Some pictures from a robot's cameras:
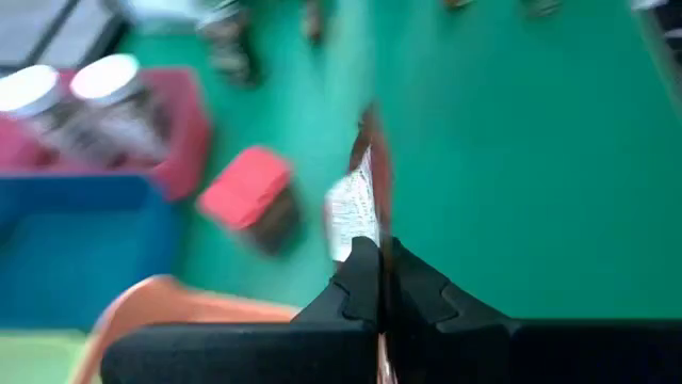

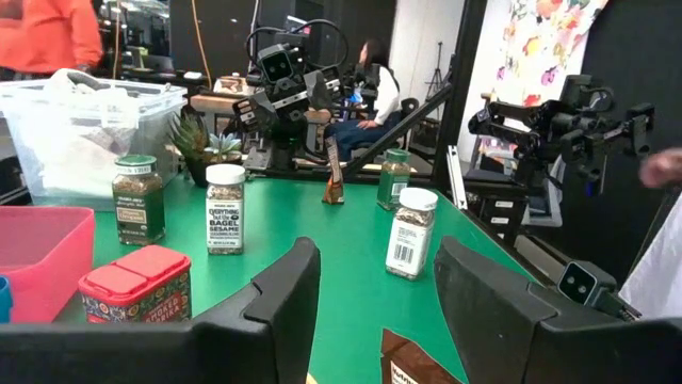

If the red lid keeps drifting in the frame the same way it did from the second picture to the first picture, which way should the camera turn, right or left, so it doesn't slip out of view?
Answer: Right.
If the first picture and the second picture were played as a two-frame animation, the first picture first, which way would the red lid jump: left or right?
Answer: Left.
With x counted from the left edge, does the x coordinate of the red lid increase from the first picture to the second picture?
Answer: No.
